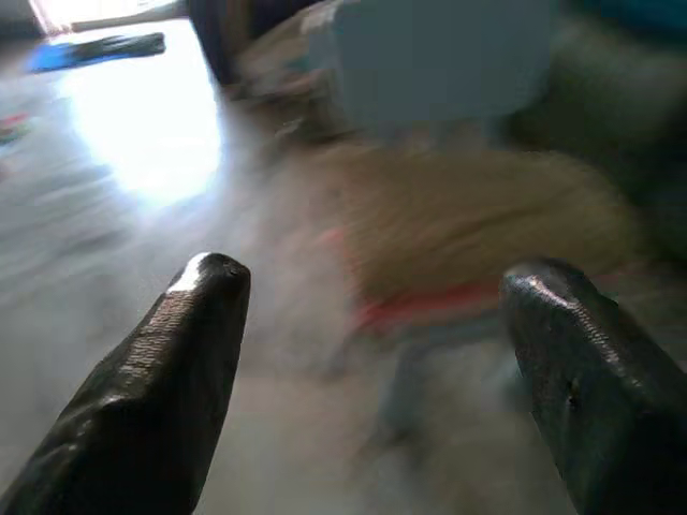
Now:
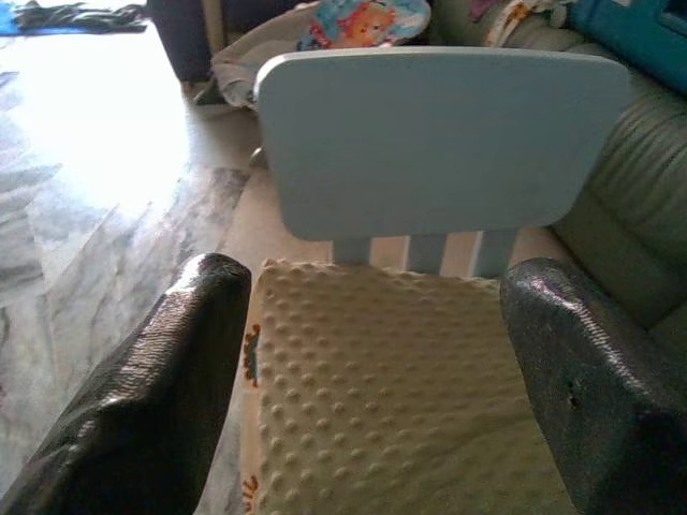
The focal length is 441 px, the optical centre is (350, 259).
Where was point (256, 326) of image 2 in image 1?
[327, 189]
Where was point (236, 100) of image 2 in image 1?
[269, 86]
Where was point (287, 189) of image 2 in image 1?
[340, 93]
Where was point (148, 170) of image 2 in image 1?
[201, 153]
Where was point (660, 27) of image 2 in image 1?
out of view
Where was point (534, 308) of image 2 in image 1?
on the gripper
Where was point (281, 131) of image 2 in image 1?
[335, 51]
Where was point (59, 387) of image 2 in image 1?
hidden
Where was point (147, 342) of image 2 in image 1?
on the gripper
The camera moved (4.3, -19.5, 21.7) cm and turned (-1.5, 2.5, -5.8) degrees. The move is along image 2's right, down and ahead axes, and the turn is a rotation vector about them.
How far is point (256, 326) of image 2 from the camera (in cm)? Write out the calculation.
Same point in image 1: (327, 189)
Lens distortion: small
With the camera's turn undone = (327, 189) rotated by (1.5, -2.5, 5.8) degrees = (315, 174)
Disparity in y = 174 - 326 = -152 px
Pixels from centre = 174 - 259 = -85 px
Depth = (focal length * move down - pixels from centre * move ahead) / disparity = (441 * (-19.5) - (-85) * 21.7) / (-152) = (-8599.5 - (-1844.5)) / (-152) = -6755 / (-152) = 44.4 cm
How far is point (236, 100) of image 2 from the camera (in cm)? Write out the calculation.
Same point in image 1: (269, 86)
Lens distortion: small
With the camera's turn undone = (269, 86) rotated by (1.5, -2.5, 5.8) degrees = (267, 63)
Disparity in y = 63 - 100 = -37 px
Pixels from centre = 63 - 259 = -196 px
Depth = (focal length * move down - pixels from centre * move ahead) / disparity = (441 * (-19.5) - (-196) * 21.7) / (-37) = (-8599.5 - (-4253.2)) / (-37) = -4346.3 / (-37) = 117.5 cm
